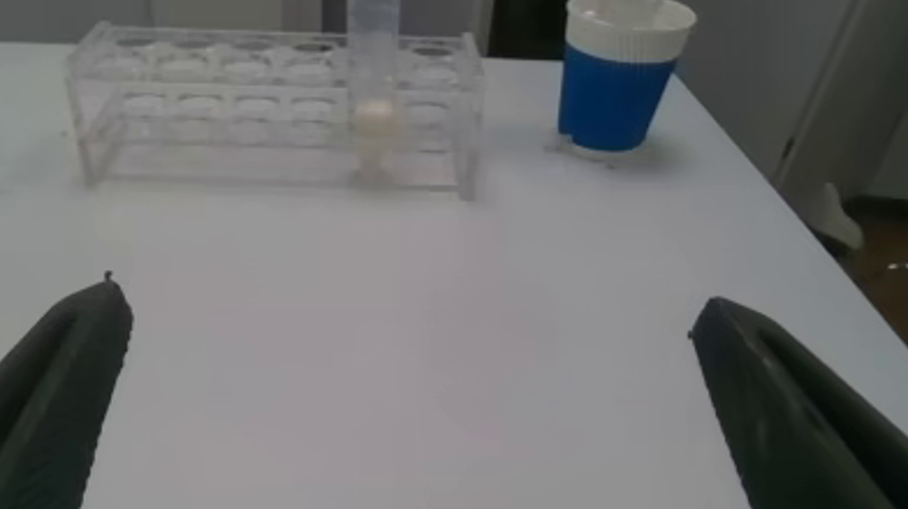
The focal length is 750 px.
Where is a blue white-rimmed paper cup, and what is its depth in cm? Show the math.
Location: (619, 58)
Endpoints: (562, 69), (669, 77)
Apparent span = sqrt((669 - 562)**2 + (77 - 69)**2) = 107 px
True span ~ 6.5 cm
Depth = focal length * true span / apparent span = 750 * 6.5 / 107 = 45.6 cm
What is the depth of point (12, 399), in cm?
9.5
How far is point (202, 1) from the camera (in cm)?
118.2
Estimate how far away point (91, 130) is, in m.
0.449
